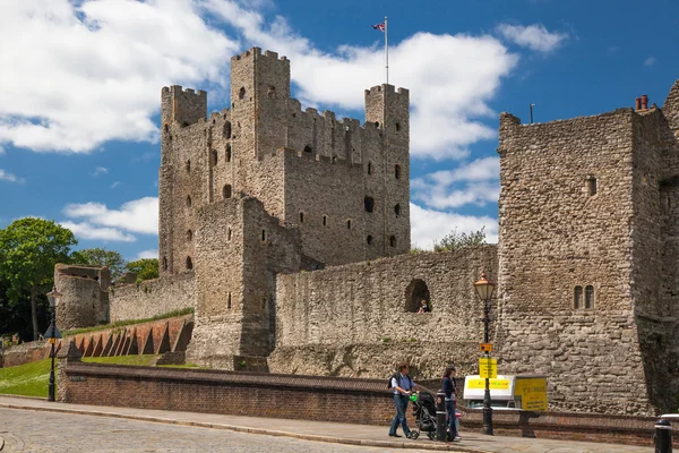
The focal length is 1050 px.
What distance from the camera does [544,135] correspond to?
3219cm

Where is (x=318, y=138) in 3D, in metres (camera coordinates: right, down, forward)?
(-1.38, -5.79, 69.00)

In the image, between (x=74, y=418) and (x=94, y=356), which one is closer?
(x=74, y=418)

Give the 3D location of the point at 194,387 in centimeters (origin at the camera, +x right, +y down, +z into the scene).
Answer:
(-417, 462, 2998)

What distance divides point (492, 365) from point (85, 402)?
14063 mm

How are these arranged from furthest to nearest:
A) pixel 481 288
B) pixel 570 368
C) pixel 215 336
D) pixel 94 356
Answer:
1. pixel 94 356
2. pixel 215 336
3. pixel 570 368
4. pixel 481 288

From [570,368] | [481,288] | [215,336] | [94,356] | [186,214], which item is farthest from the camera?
[186,214]

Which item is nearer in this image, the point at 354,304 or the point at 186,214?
the point at 354,304

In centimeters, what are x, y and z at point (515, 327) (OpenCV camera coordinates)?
(531, 306, 3158)

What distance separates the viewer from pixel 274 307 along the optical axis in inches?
1887

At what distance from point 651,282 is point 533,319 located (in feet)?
11.8

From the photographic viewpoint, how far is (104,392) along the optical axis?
3228 centimetres

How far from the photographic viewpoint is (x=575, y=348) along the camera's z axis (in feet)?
99.8

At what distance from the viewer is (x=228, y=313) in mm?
48125

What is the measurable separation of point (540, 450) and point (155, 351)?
3795cm

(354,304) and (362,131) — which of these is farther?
(362,131)

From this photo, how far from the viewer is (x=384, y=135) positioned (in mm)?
71312

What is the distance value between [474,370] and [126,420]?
44.4ft

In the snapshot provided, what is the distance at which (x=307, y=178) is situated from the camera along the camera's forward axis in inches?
2403

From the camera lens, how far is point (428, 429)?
22.8 metres

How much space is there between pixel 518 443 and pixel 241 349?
2589 cm

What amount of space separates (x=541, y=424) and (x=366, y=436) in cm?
429

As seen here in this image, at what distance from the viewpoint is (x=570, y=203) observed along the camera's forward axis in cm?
3134
